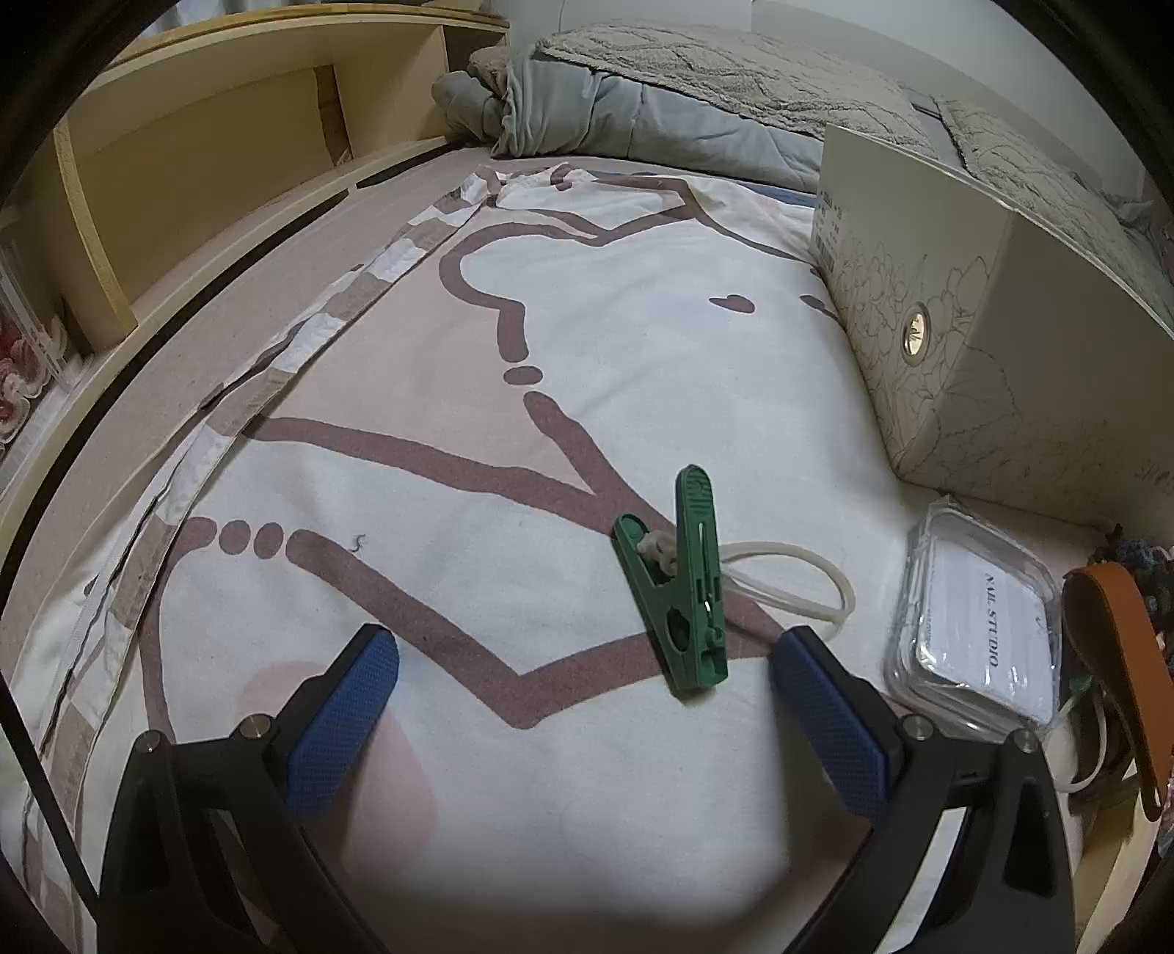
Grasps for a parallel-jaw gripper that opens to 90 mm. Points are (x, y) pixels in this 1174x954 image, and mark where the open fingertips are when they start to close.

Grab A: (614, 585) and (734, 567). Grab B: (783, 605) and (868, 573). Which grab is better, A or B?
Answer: A

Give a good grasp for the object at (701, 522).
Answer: [[611, 605], [740, 578]]

